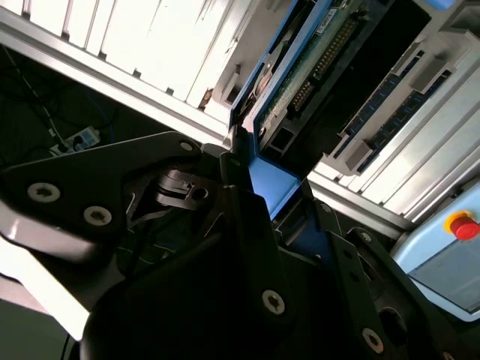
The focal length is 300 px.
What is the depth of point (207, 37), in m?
0.307
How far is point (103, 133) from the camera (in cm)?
123.5
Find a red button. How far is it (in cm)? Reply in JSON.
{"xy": [463, 226], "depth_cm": 36.3}
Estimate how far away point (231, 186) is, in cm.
9.7
